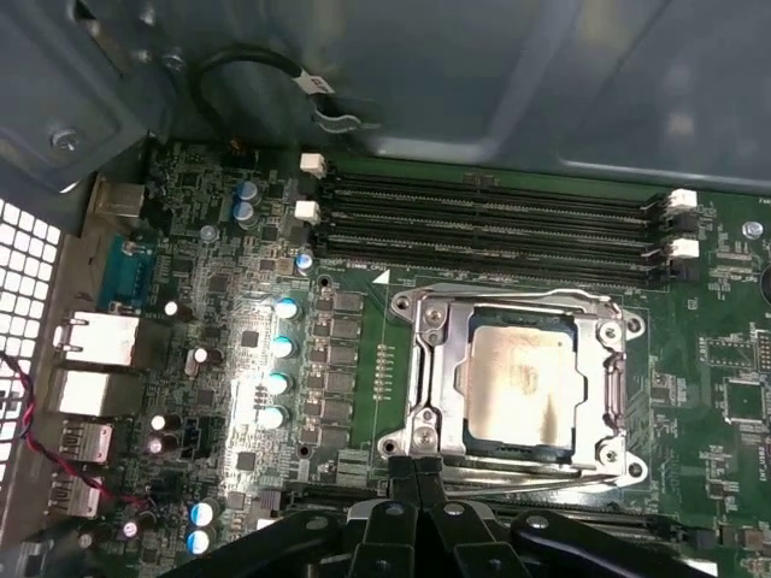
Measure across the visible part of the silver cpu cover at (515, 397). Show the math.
Physical size ~ 7.3 cm
Edges: (511, 483), (521, 293)
Size in pixels = sqrt((521 - 511)**2 + (483 - 293)**2) = 190 px
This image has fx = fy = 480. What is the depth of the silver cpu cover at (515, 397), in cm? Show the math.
Depth = focal length * physical size / size in pixels = 480 * 7.3 / 190 = 18.4 cm
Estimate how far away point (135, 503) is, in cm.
17.1
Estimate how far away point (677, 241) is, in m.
0.18
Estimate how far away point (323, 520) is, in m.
0.11
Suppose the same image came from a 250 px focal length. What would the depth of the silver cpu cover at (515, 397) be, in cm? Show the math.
Depth = focal length * physical size / size in pixels = 250 * 7.3 / 190 = 9.6 cm
